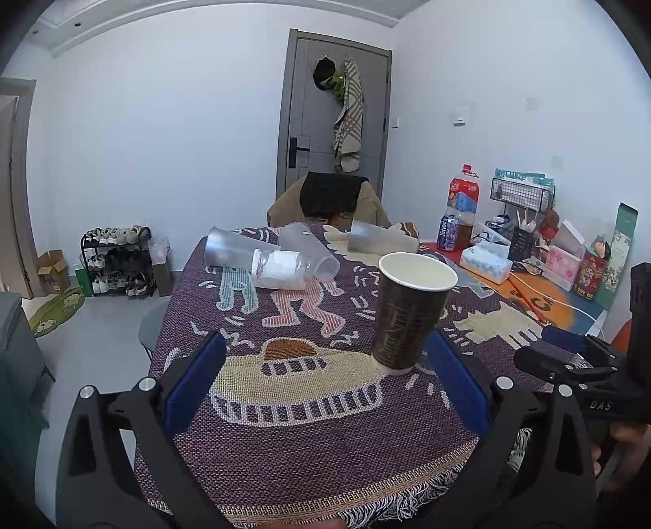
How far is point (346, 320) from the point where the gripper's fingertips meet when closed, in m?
0.259

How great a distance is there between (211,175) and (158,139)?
541mm

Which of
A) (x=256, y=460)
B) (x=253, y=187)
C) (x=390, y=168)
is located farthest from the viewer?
(x=390, y=168)

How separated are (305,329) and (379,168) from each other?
1960 millimetres

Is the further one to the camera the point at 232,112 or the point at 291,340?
the point at 232,112

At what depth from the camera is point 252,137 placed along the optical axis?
5.366ft

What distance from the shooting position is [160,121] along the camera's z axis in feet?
4.369

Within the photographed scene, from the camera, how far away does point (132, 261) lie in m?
1.496

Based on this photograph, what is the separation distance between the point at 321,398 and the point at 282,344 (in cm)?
10.1

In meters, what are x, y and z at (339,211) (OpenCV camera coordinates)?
(0.069, -0.242, 1.200)

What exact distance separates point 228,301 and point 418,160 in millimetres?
1631

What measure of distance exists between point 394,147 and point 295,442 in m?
2.067

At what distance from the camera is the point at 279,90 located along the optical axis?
5.045 ft

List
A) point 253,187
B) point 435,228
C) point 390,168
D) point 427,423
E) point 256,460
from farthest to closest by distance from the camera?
point 390,168 → point 253,187 → point 435,228 → point 427,423 → point 256,460

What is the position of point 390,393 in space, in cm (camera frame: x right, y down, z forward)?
(7.6, 15.3, 25.5)

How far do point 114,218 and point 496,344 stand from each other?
234.0 cm

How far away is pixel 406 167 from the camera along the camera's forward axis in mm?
1726

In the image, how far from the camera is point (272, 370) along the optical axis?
10.92 inches

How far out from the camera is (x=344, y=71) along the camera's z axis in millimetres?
1555

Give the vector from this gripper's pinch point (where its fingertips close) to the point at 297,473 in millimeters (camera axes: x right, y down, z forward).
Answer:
(-24, 150, 29)

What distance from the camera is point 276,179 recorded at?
182.0 cm

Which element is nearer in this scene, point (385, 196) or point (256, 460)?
point (256, 460)

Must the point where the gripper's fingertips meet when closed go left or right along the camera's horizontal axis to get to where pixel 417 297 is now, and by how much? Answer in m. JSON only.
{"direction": "right", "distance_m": 0.087}

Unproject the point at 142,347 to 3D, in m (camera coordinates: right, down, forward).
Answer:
(-1.098, 0.516, 1.138)

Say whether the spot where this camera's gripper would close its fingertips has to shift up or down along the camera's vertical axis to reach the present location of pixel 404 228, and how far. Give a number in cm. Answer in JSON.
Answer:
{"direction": "up", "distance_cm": 14.3}

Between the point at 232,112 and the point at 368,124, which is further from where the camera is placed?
the point at 368,124

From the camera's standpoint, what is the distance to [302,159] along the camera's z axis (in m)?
1.815
